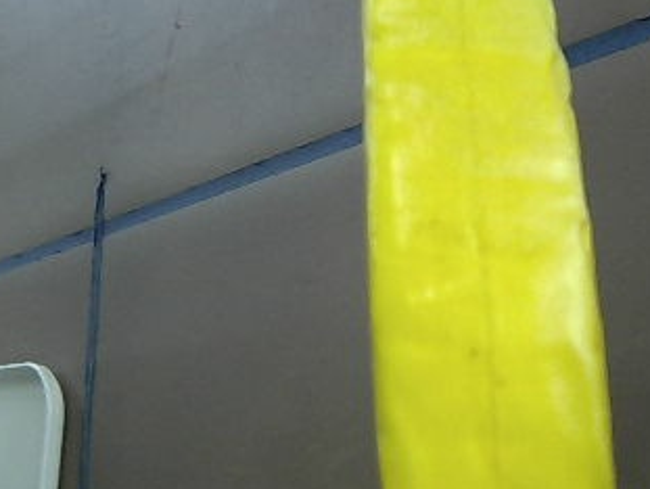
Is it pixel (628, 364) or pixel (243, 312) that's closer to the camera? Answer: pixel (628, 364)
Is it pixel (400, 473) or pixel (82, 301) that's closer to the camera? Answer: pixel (400, 473)
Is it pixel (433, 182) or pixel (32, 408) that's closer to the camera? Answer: pixel (433, 182)
